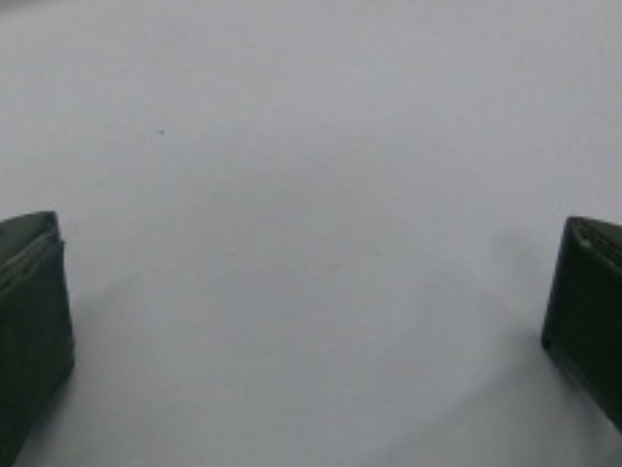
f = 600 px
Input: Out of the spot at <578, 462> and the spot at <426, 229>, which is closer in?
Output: Pretty sure it's the spot at <578, 462>.
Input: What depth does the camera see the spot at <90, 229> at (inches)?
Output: 4.5 inches from the camera.
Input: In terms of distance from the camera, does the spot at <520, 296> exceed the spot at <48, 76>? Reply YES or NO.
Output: NO
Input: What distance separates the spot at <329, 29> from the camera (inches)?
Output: 6.1 inches or so.
